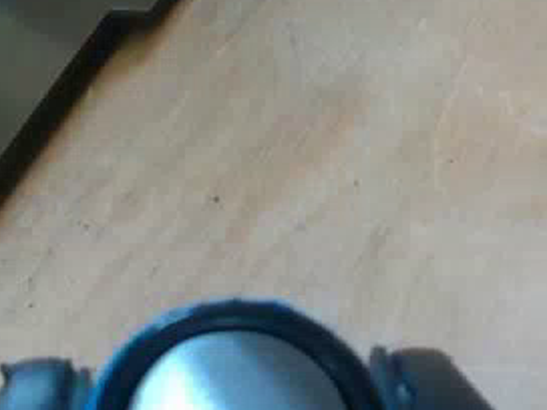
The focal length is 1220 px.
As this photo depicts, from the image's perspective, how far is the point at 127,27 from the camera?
9.72 inches

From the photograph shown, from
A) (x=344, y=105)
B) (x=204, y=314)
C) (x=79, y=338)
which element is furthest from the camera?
(x=344, y=105)

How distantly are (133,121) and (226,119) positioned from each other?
0.018m

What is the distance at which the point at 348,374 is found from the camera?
0.099 m

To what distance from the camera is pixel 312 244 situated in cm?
21.9

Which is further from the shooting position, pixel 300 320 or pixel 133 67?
pixel 133 67

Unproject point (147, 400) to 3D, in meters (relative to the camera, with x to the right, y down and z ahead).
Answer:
(-0.010, 0.016, 0.097)

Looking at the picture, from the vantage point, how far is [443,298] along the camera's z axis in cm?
21.2

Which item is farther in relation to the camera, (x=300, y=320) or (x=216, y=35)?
(x=216, y=35)

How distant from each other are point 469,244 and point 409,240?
10 millimetres

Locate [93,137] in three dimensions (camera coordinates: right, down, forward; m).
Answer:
(-0.035, -0.013, 0.233)

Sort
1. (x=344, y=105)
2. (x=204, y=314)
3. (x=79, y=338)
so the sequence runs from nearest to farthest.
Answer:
(x=204, y=314), (x=79, y=338), (x=344, y=105)

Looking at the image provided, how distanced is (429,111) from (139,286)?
0.064 m

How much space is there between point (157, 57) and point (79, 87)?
17mm

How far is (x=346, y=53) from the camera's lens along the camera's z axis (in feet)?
0.788

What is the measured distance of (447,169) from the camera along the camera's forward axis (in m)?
0.225

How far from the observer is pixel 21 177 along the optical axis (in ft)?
0.752

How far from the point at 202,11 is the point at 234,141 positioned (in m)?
0.033

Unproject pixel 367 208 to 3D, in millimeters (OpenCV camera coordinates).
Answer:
(17, 1, 222)

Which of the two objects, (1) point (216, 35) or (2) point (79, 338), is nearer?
(2) point (79, 338)

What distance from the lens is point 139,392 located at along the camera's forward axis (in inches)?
3.85

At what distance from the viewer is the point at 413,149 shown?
8.96 inches
